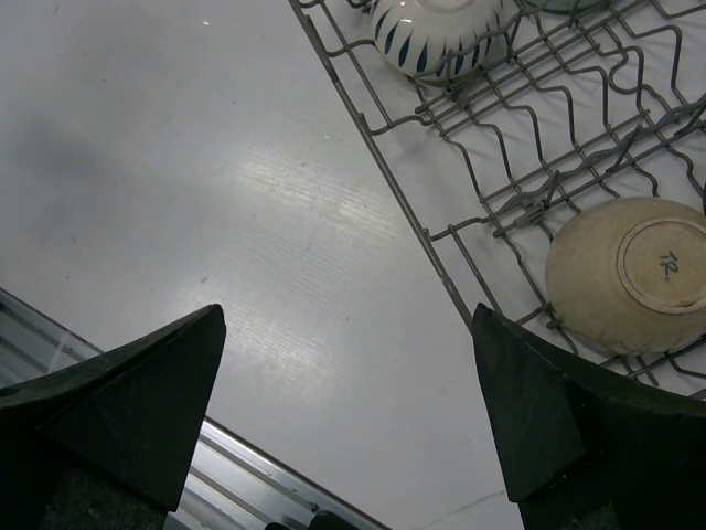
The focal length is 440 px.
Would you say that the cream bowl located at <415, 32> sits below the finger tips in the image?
No.

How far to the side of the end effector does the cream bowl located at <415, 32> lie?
Should be 4.5 cm right.

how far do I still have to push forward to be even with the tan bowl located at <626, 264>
8.8 cm from the fingertips.

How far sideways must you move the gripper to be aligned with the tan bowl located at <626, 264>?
16.7 cm right.

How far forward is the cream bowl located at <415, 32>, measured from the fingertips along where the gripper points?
About 27.2 cm.

